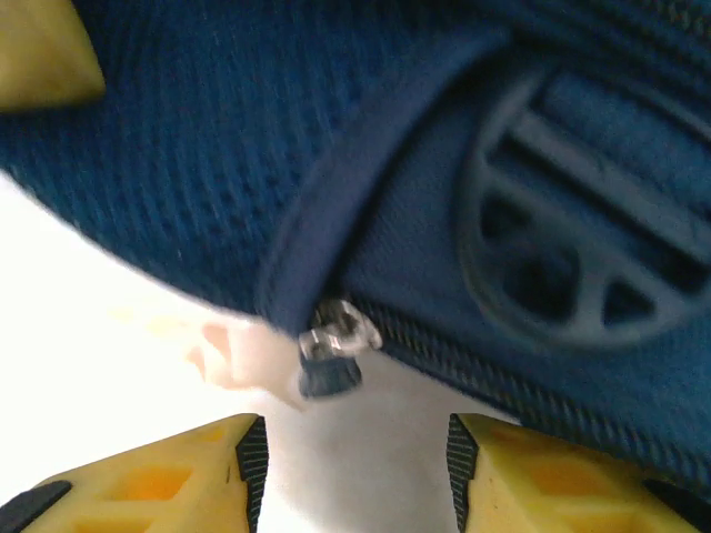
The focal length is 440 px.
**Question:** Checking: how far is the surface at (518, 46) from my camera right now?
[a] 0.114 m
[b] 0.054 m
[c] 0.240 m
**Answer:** [b] 0.054 m

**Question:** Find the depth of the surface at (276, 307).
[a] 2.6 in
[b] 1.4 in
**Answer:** [a] 2.6 in

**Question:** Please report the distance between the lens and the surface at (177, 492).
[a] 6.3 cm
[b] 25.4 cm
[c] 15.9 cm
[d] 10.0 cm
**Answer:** [a] 6.3 cm

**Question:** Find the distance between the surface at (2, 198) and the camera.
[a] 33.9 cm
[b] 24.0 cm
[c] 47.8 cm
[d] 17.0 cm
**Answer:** [d] 17.0 cm

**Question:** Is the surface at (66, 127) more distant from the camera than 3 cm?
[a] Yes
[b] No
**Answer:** [a] Yes

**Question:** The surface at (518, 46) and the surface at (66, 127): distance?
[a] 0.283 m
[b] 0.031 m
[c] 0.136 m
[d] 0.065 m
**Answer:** [d] 0.065 m

